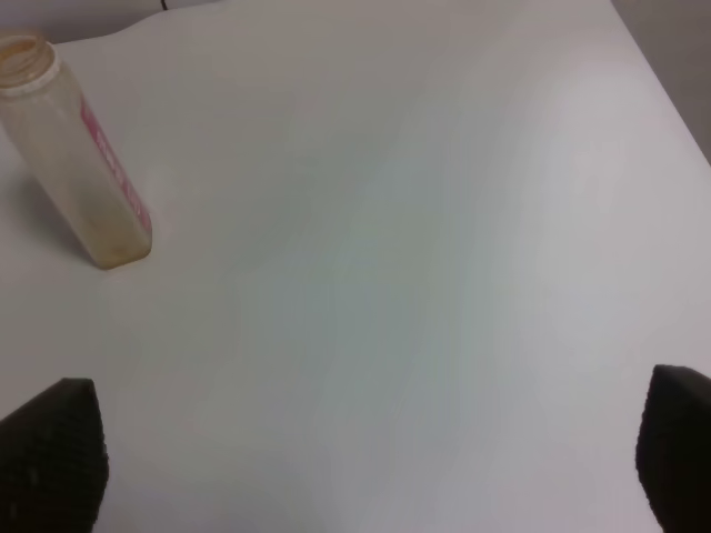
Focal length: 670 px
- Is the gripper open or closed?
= The gripper is open, with its two dark fingers far apart.
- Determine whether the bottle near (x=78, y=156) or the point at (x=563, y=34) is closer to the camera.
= bottle near (x=78, y=156)
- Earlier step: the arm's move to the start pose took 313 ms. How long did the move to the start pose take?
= 313 ms
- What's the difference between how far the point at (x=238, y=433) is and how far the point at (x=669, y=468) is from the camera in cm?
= 24.9
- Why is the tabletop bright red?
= It isn't; it's pale grey-white.
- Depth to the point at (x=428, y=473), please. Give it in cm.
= 34.2
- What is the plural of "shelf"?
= Shelves
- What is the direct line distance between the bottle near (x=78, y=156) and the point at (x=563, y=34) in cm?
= 39.7
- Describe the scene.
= A smooth, pale tabletop fills most of the view, with a translucent, beige-looking container standing near the upper left. Two dark gripper fingers show at the lower left and right edges. The middle of the table is empty.
